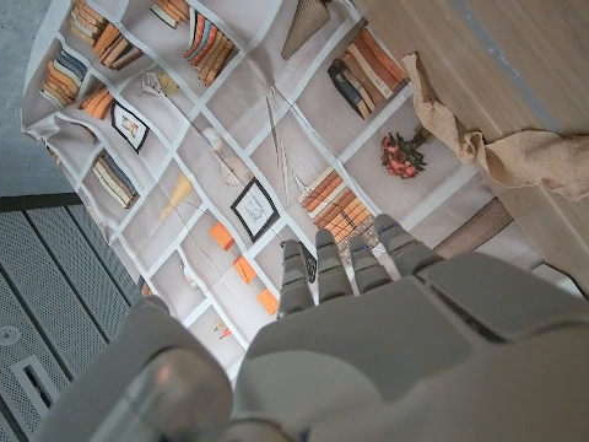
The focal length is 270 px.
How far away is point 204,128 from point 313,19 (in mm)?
319

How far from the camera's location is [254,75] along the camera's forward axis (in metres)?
0.620

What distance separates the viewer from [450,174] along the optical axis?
0.539 m

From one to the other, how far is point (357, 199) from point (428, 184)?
0.140 metres

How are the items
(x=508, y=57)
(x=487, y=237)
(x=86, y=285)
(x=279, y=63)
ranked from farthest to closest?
1. (x=86, y=285)
2. (x=279, y=63)
3. (x=487, y=237)
4. (x=508, y=57)

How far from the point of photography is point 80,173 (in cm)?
81.7

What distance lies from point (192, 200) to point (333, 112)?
0.400 meters

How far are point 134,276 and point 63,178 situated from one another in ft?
3.608

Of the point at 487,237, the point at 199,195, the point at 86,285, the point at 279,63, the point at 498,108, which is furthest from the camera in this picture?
the point at 86,285

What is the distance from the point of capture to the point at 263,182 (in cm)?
64.6

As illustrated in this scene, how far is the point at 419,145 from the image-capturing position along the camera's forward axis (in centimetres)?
54.7

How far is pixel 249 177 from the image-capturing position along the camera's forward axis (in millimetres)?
657

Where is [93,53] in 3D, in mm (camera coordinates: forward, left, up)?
(761, 560, 428)

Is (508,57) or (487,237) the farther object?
(487,237)

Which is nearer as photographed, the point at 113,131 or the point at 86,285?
the point at 113,131

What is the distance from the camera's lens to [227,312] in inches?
27.98

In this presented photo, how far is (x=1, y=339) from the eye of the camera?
39.85 inches

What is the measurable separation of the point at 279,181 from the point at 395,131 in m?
0.263

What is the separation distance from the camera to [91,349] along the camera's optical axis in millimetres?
1207

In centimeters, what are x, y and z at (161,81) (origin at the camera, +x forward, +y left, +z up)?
(66.7, 32.5, 31.1)

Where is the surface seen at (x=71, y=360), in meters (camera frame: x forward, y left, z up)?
(1.133, 0.950, -0.546)

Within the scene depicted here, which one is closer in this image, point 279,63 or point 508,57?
point 508,57

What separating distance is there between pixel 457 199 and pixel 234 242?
498mm
